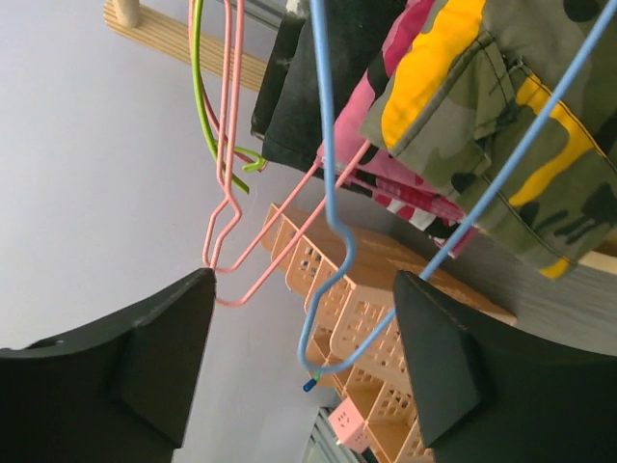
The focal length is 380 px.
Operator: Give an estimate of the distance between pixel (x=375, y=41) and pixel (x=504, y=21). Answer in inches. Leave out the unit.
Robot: 4.1
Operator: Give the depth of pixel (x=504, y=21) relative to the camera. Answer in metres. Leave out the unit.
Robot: 0.235
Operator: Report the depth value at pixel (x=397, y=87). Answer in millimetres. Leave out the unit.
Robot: 252
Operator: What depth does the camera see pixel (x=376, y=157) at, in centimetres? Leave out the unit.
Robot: 31.9
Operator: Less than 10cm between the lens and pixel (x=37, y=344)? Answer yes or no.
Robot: yes
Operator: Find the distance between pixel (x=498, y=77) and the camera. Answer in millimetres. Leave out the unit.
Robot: 242
